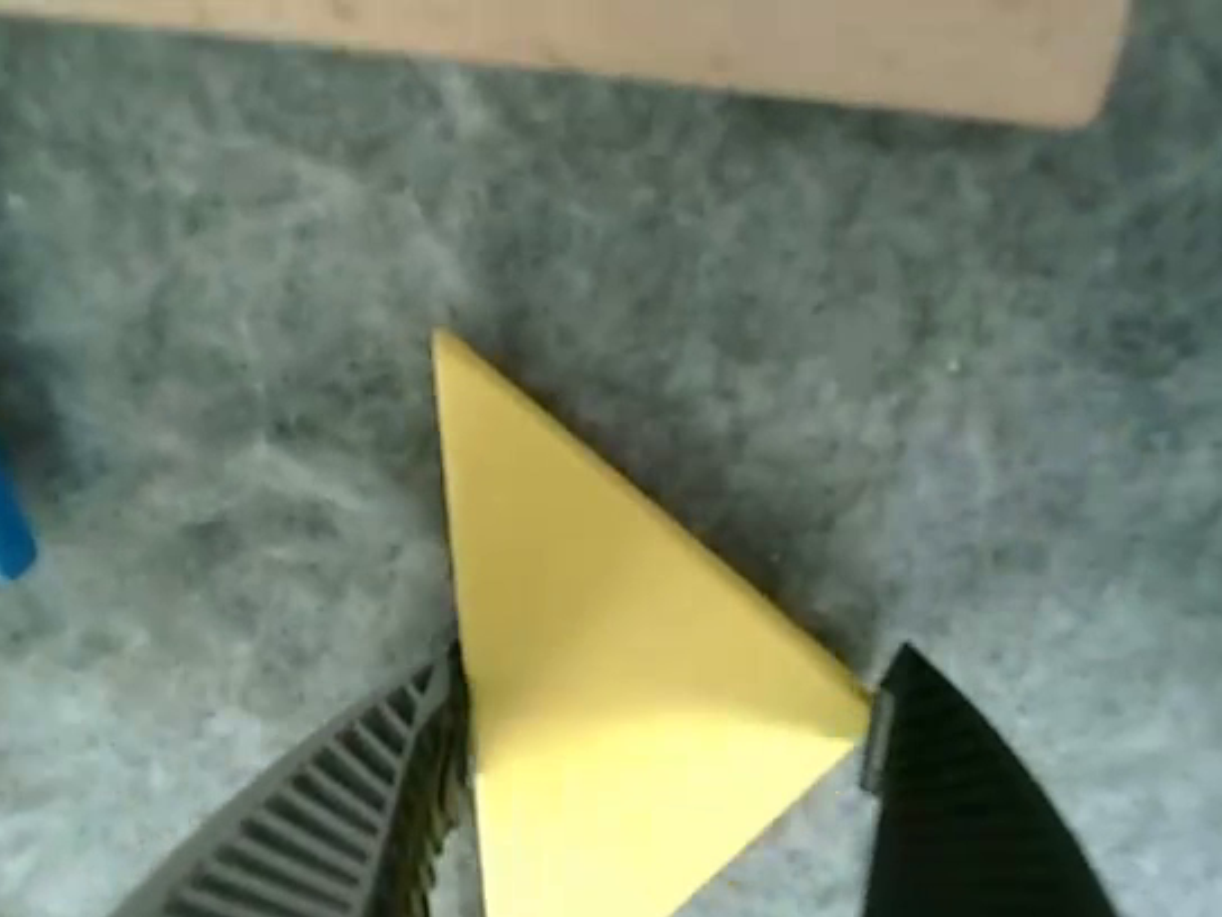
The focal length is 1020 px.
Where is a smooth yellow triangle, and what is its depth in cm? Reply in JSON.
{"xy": [657, 713], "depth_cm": 11.3}
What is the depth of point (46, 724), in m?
0.114
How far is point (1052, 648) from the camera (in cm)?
12.4
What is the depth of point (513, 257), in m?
0.097
